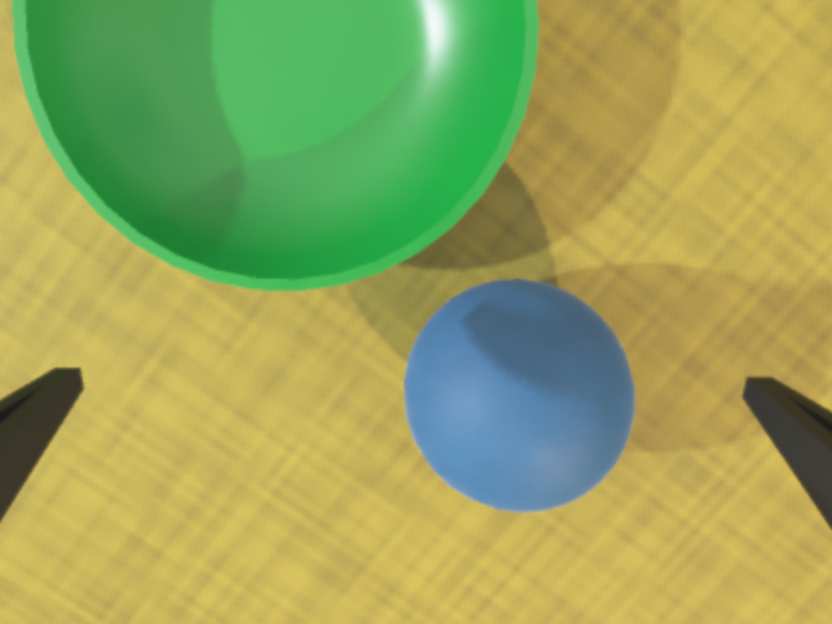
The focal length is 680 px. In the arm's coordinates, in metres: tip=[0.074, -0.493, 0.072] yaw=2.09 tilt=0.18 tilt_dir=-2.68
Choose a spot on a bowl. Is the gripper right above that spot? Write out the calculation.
Bowl: pixel (275, 49)
Spot straight below the gripper: (402, 266)
Error right in the image ≈ -0.034 m
Error up in the image ≈ 0.060 m
Image right, in the arm's axes = (cos(yaw), sin(yaw)) = (cos(2.09), sin(2.09)) = (-0.496, 0.868)
Image up, in the arm's axes = (-sin(yaw), cos(yaw)) = (-0.868, -0.496)
Move = error right × image right + error up × image up = -0.034 × (-0.496, 0.868) + 0.060 × (-0.868, -0.496) = (-0.035, -0.059) m
Goal = tip + move = (0.074, -0.493) + (-0.035, -0.059) = (0.039, -0.552) m
Length of the move = √((-0.035)² + (-0.059)²) = 0.069 m
Lined up (within 0.02 m)? 0.069 ≥ 0.02, so no
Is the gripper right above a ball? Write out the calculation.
Ball: pixel (520, 394)
Spot straight below the gripper: (402, 266)
Error right in the image ≈ 0.025 m
Error up in the image ≈ -0.015 m
Image right, in the arm's axes = (cos(yaw), sin(yaw)) = (cos(2.09), sin(2.09)) = (-0.496, 0.868)
Image up, in the arm's axes = (-sin(yaw), cos(yaw)) = (-0.868, -0.496)
Move = error right × image right + error up × image up = 0.025 × (-0.496, 0.868) + (-0.015) × (-0.868, -0.496) = (0.001, 0.029) m
Goal = tip + move = (0.074, -0.493) + (0.001, 0.029) = (0.075, -0.464) m
Length of the move = √(0.001² + 0.029²) = 0.029 m
Lined up (within 0.02 m)? 0.029 ≥ 0.02, so no
